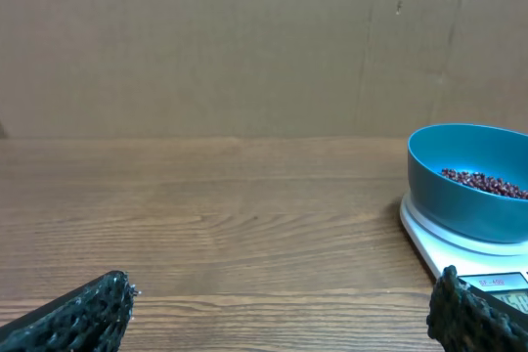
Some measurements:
Q1. Could you tell me how far to the left or right the bowl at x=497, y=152 is from the fingers? (in centimetres) Use signs: + is right.
A1. 25.7

Q2. How much up-down offset separates the display from the TCP's approach line in the tool frame? (in centimetres) Count up as positive.
A2. -14.2

Q3. You're trying to reach the display. Move left or right?
A3. right

